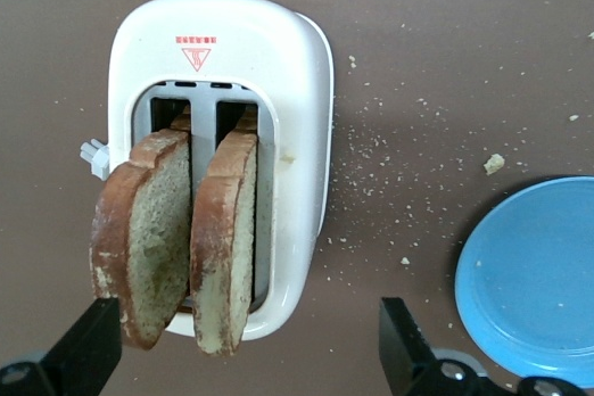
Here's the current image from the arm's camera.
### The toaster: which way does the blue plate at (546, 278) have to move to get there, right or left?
Left.

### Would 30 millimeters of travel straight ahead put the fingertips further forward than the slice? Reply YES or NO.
NO.

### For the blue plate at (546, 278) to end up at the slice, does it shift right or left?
Left.

